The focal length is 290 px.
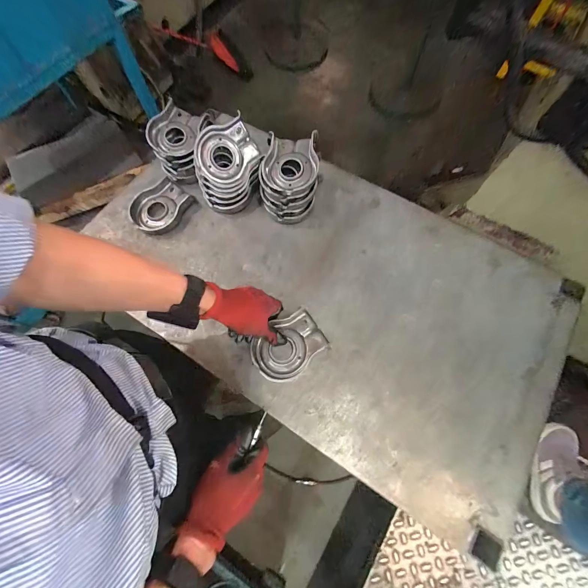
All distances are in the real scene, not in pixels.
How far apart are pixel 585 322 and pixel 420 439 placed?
60.3 centimetres

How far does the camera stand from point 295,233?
589mm

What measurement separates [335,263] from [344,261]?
0.060 ft

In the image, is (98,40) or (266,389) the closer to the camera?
(266,389)

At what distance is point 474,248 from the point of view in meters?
0.572

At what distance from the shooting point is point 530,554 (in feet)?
2.484

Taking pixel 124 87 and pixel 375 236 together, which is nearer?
pixel 375 236

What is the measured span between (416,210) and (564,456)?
78.8 centimetres

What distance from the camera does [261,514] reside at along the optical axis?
1103mm

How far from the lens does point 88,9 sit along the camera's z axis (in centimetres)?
88.4

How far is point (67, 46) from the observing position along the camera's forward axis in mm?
1033

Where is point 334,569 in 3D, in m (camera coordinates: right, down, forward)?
(0.145, 0.981, 1.025)

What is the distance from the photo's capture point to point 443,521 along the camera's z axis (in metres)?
0.417

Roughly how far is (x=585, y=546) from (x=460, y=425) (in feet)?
1.732

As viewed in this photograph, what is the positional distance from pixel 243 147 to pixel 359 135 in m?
1.080

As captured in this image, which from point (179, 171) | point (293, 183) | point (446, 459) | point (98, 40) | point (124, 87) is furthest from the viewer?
point (124, 87)

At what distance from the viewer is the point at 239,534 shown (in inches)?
42.96

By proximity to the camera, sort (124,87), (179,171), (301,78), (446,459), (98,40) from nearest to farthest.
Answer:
(446,459) → (179,171) → (98,40) → (124,87) → (301,78)

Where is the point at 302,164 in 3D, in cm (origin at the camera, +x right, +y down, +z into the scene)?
(1.6, -24.0, 53.4)

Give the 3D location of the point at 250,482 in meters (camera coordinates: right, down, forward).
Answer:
(-0.055, 0.240, 0.367)

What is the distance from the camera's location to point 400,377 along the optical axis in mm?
499

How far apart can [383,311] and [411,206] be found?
0.235 metres

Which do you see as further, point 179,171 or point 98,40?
point 98,40
